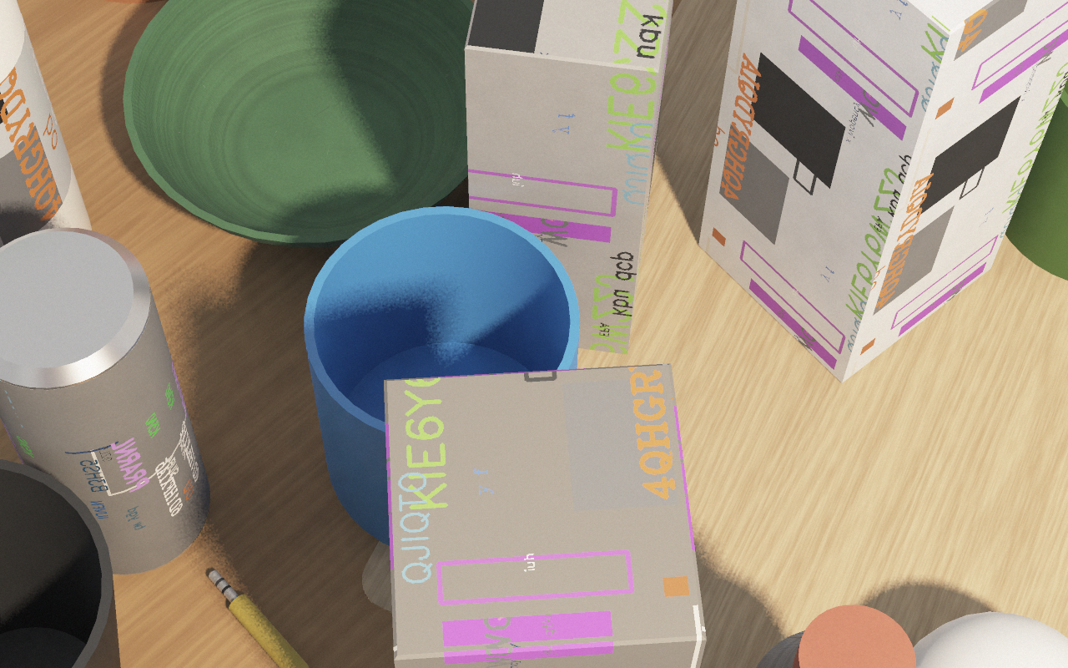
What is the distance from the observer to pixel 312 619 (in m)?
0.620

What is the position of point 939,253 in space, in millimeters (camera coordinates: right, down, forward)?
(137, -27, 636)

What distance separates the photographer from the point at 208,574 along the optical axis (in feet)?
2.060

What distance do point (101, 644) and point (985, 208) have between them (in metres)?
0.322

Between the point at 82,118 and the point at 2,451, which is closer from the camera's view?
the point at 2,451

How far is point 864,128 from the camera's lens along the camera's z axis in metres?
0.563

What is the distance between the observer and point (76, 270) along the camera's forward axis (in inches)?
20.87

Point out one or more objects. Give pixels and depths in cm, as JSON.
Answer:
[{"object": "plug", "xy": [259, 625], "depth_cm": 61.1}, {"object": "box", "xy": [571, 138], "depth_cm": 56.8}]

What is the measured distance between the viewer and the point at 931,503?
644 mm

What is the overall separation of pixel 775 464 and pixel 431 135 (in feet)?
0.599

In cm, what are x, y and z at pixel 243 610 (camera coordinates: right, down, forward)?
(-9.5, 9.0, 61.4)

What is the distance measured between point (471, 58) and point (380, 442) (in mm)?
118

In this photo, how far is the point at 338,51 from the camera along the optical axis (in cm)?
73.4

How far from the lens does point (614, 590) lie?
414 mm

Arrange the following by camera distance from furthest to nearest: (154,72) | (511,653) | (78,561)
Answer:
(154,72) → (78,561) → (511,653)

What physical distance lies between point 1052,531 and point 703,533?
0.118 metres

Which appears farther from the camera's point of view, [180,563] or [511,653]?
[180,563]

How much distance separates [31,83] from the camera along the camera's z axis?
23.91 inches
